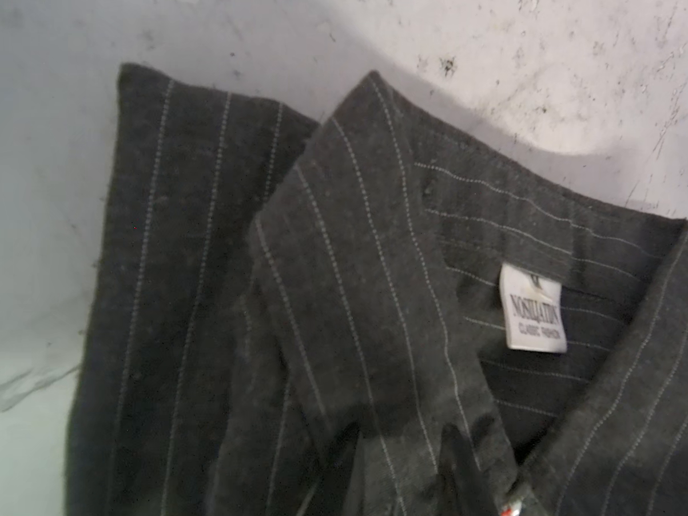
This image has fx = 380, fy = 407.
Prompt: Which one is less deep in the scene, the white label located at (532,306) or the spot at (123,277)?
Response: the spot at (123,277)

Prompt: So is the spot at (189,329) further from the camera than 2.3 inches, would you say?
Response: yes

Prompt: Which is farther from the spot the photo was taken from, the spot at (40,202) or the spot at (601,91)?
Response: the spot at (601,91)

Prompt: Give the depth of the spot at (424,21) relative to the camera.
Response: 4.6 inches

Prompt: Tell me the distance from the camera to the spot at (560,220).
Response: 5.8 inches

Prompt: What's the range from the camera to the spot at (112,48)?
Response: 3.9 inches

